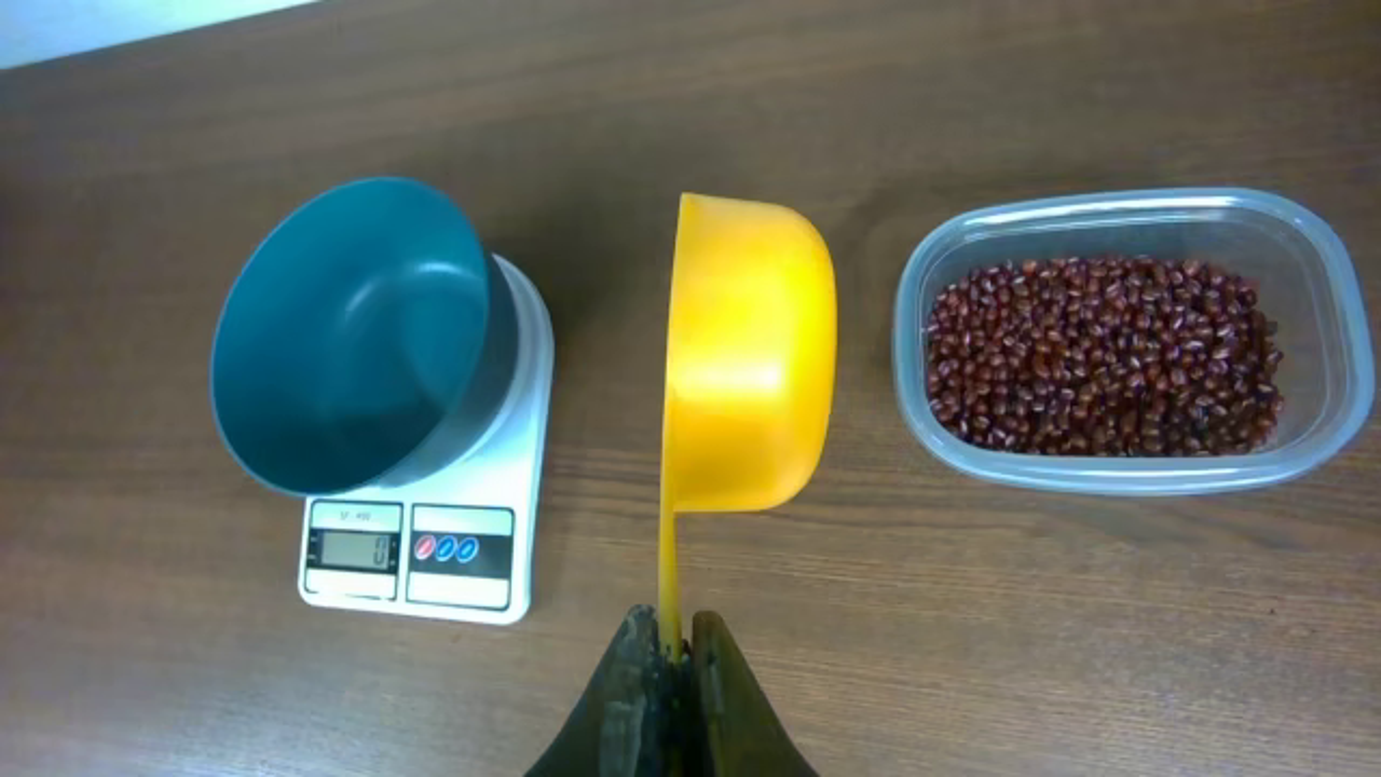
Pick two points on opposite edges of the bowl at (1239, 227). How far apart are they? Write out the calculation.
Physical size ≈ 12.1 cm
Edge pixels: (1126, 193), (1139, 493)
Size in the image = √((1139 − 1126)² + (493 − 193)²) = 300 px
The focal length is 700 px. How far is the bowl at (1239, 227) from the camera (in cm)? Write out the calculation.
Depth = focal length × physical size ÷ size in the image = 700 × 12.1 ÷ 300 = 28.2 cm
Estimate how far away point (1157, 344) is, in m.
0.29
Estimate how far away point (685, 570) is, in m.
0.37
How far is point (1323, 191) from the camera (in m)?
0.33
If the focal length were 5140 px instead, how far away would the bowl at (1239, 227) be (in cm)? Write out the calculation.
Depth = focal length × physical size ÷ size in the image = 5140 × 12.1 ÷ 300 = 207.3 cm
